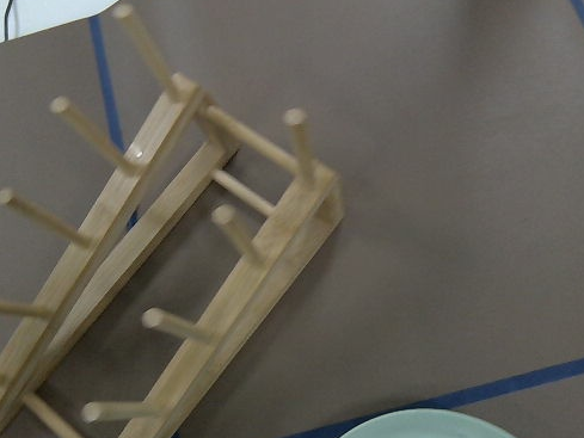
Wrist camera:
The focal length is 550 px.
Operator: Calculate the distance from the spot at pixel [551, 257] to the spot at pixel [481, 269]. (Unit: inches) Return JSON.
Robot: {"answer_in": 2}
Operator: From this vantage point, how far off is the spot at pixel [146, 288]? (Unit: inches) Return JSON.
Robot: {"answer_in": 16}
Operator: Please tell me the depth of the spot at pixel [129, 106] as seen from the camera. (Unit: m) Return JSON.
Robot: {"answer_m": 0.47}
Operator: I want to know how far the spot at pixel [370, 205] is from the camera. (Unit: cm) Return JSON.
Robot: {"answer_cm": 42}
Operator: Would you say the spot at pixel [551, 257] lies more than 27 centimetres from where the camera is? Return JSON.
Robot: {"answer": true}
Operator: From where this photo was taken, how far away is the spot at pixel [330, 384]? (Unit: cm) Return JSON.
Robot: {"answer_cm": 38}
